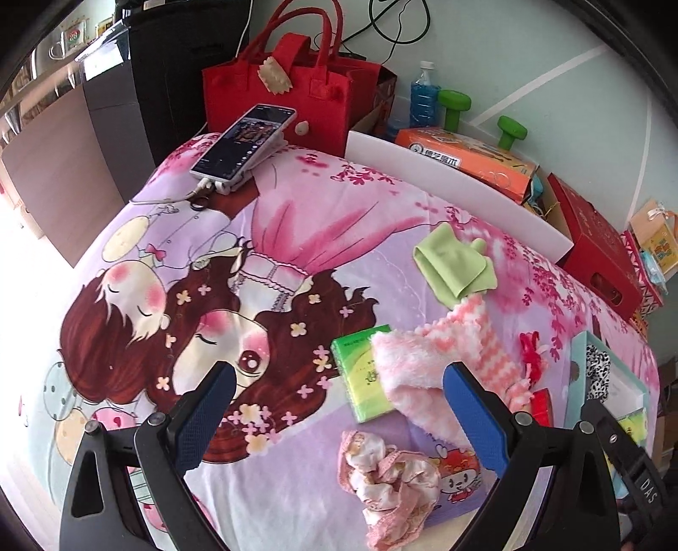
Prompt: Judging by depth only, is the spot at pixel 326,217 nearer to the viewer than the green tissue pack @ 362,373? Yes or no?
Response: no

Prompt: Judging by depth only, is the cartoon-printed blanket @ 263,237 nearer to the viewer than the pink-and-white fluffy cloth @ 417,364? Yes or no?
Response: no

Prompt: Judging by depth only, is the red felt bag @ 293,85 nearer to the viewer than the purple cartoon packet @ 456,479? Yes or no?
Response: no

Prompt: Judging by depth only, is the pink frilly scrunchie @ 388,488 nearer to the viewer than the spot at pixel 460,113? Yes or no?
Response: yes

Prompt: Judging by depth only, is the light green cloth @ 456,265 nearer to the viewer than the phone @ 244,146? Yes or no?
Response: yes

Prompt: Judging by depth only, is the spot at pixel 277,315 nearer to the viewer than the spot at pixel 344,495? Yes or no?
Response: no

